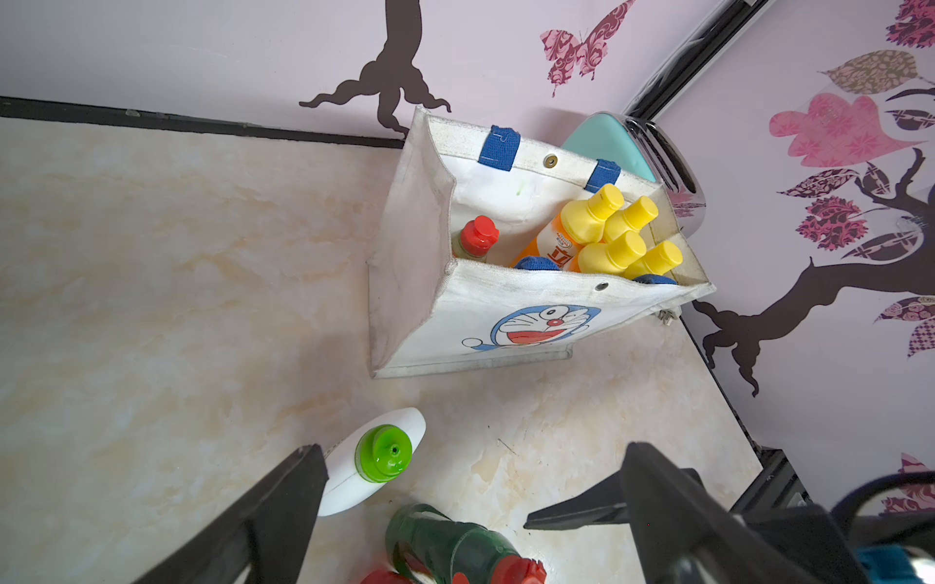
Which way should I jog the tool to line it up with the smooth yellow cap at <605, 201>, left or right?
Right
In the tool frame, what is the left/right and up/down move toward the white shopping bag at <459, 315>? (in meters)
0.01 meters to the left, 0.06 meters down
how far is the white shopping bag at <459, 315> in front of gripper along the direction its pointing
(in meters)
About 0.17 meters
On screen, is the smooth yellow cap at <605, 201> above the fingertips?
Yes
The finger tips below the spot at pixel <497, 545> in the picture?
No
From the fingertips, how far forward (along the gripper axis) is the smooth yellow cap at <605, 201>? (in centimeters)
About 27 centimeters
